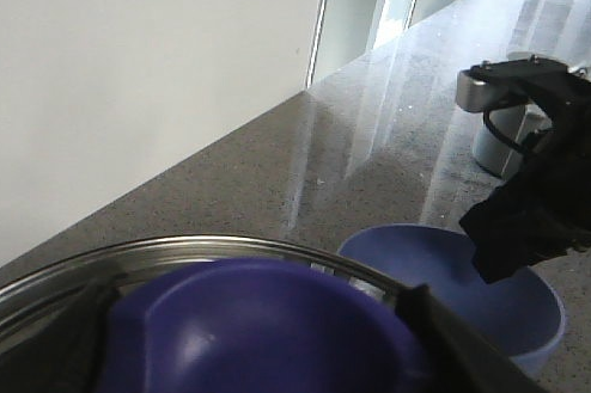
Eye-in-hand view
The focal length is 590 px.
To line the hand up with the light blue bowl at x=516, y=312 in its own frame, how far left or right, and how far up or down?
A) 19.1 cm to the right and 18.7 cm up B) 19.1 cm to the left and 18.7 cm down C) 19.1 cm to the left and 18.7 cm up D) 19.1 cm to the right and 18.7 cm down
D) 19.1 cm to the right and 18.7 cm down

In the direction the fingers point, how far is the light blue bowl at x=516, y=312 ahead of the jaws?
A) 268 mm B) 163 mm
A) 268 mm

